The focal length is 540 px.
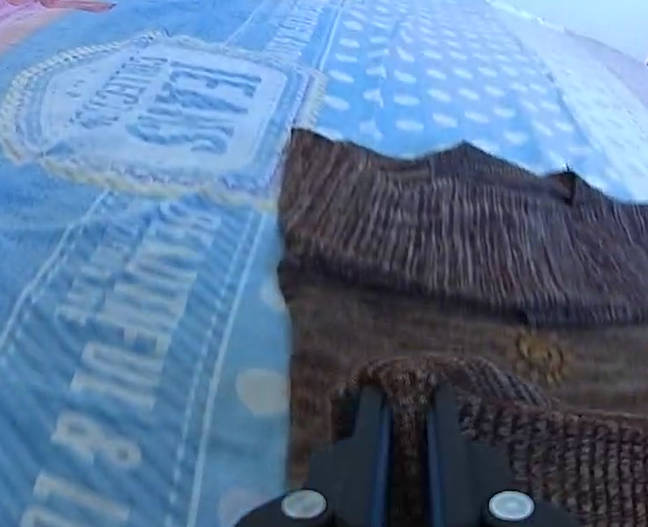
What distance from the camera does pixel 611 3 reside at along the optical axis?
1979 millimetres

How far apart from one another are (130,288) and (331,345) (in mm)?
123

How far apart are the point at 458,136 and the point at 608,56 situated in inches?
37.54

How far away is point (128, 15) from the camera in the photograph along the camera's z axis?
65.5 centimetres

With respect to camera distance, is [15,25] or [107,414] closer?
[107,414]

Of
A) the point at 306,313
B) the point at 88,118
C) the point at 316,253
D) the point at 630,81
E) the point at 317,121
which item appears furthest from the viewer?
the point at 630,81

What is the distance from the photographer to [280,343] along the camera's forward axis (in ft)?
0.97

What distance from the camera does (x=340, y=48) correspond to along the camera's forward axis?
689mm

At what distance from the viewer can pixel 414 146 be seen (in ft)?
1.71

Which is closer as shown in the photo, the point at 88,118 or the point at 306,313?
the point at 306,313

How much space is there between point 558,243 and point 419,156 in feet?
0.49

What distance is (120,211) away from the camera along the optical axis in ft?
1.16

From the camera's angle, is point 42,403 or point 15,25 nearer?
point 42,403

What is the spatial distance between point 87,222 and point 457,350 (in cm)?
25.6

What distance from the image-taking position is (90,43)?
0.56 m

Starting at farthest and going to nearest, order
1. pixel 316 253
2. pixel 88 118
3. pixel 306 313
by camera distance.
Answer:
1. pixel 88 118
2. pixel 316 253
3. pixel 306 313

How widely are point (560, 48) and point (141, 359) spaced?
1125 mm

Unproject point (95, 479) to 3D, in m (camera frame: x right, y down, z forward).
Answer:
(-0.106, 0.096, 0.213)

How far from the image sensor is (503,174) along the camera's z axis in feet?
1.64

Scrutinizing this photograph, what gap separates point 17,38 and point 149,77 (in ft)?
0.71

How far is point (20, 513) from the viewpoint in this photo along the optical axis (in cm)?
18.8

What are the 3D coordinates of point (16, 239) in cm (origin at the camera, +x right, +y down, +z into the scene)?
(-20.3, -1.5, 30.8)

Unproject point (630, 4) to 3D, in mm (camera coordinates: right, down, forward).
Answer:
(1379, -1222, 1968)
